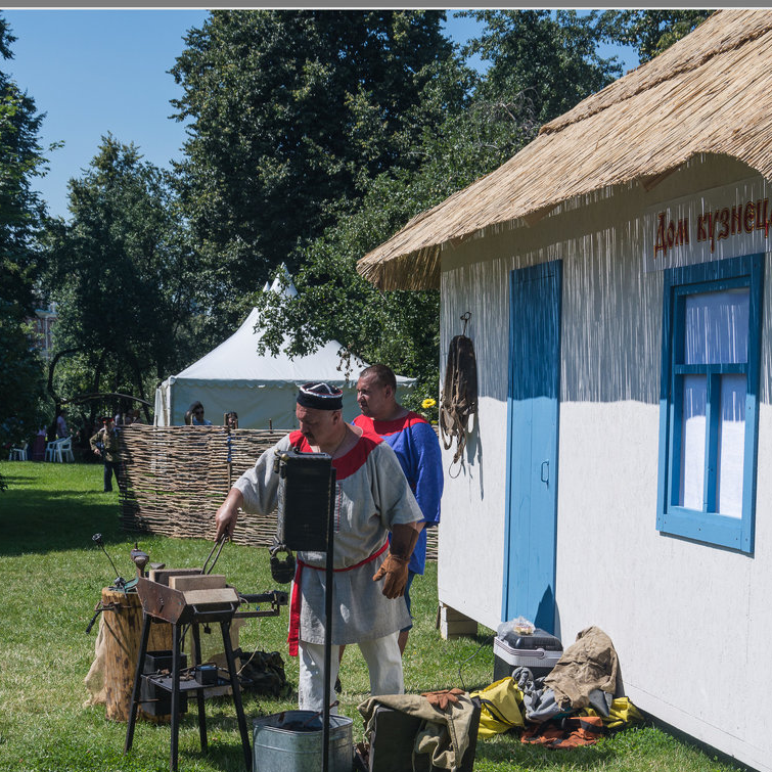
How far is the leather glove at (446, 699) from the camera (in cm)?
567.2
